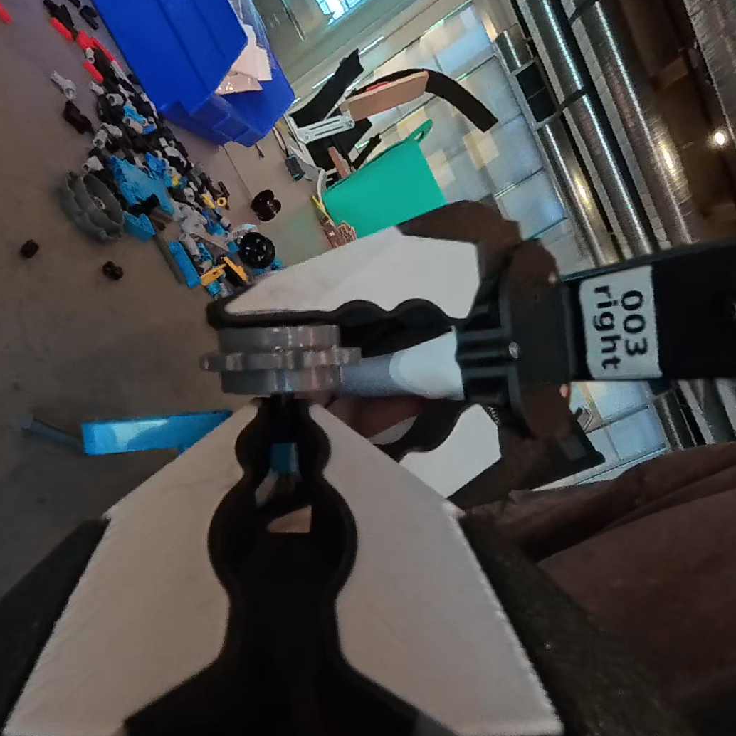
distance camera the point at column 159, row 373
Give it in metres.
0.299
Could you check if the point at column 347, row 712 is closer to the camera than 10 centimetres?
yes
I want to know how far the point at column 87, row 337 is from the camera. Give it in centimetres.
25.3
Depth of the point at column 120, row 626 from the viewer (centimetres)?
6.7
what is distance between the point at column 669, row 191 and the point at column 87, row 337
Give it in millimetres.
5657
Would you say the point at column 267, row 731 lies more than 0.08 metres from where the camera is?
yes
